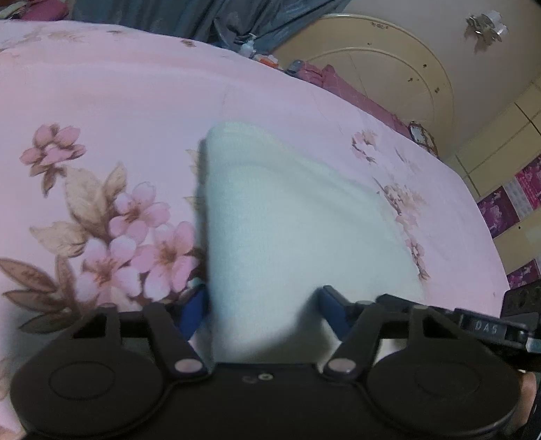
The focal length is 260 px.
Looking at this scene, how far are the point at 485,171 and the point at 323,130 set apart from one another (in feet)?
8.232

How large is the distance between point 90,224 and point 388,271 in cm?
21.4

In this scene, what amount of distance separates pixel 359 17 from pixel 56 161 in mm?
1570

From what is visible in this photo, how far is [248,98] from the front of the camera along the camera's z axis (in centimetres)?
27.8

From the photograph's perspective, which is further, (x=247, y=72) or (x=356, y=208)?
(x=247, y=72)

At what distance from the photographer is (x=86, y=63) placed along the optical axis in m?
0.177

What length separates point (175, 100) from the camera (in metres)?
0.213

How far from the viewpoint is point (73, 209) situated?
0.122 metres

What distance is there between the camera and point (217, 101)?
0.243 m

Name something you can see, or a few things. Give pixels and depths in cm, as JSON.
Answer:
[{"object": "small cream knitted garment", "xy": [293, 216], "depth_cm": 15.2}, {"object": "bed", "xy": [140, 98], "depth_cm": 19.3}]

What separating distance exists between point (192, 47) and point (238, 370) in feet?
1.203

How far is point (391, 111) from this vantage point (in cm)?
165.2

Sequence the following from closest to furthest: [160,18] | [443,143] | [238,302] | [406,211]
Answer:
[238,302] < [406,211] < [160,18] < [443,143]

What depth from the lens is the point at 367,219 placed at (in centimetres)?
21.2

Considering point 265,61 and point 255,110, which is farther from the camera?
point 265,61

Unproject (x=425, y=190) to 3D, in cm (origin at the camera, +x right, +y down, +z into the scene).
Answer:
(30.5, -6.0, 44.6)

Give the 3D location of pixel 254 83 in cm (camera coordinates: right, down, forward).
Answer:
(-2.0, -17.8, 30.5)

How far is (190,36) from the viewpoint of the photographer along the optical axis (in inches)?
40.69
